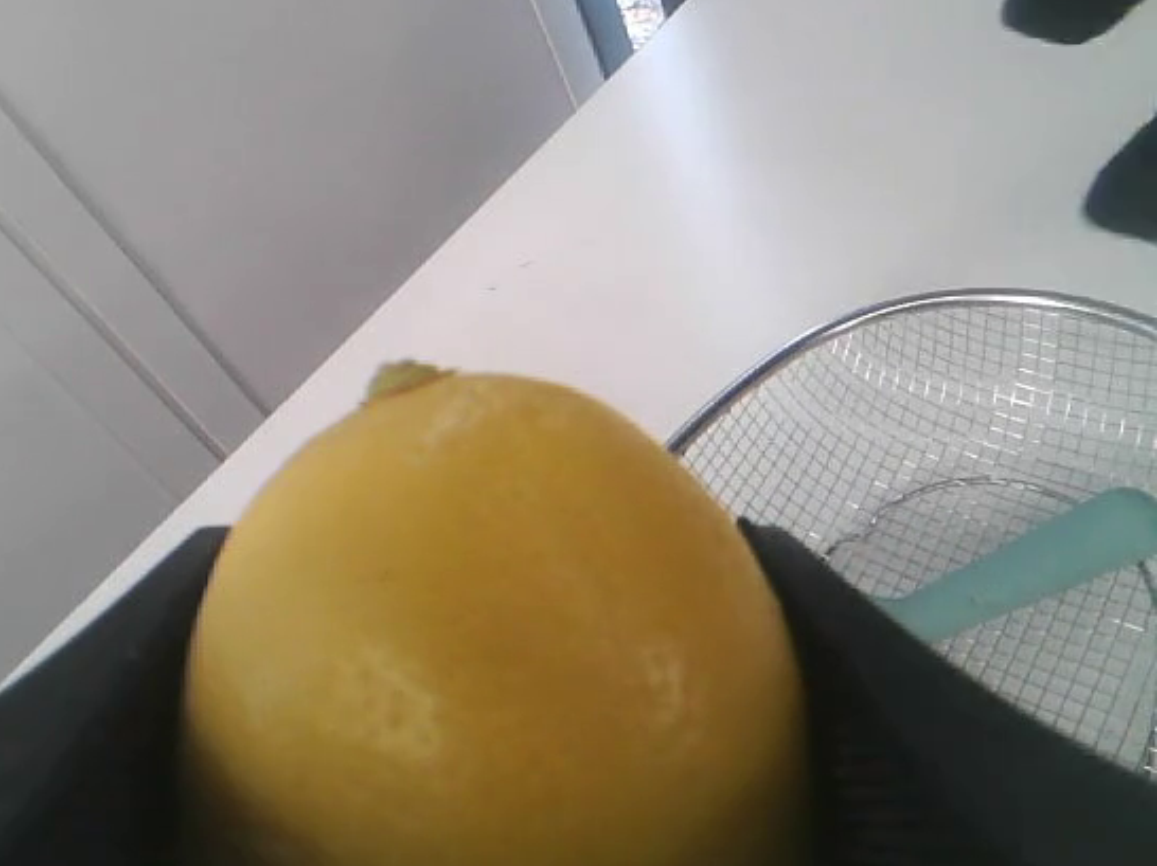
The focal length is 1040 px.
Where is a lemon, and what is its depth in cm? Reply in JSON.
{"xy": [490, 642], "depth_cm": 7.9}
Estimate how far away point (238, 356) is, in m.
1.08
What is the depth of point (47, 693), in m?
0.08
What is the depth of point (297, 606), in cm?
8.4
